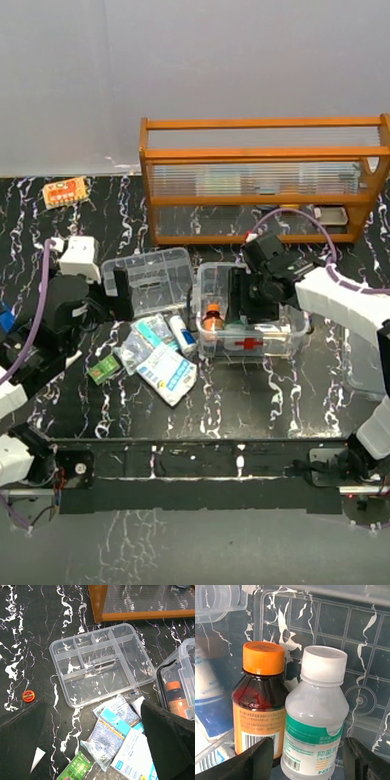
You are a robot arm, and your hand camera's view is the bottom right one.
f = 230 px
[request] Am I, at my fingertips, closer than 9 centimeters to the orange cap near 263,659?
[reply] yes
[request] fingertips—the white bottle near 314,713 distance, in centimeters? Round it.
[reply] approx 2 centimeters
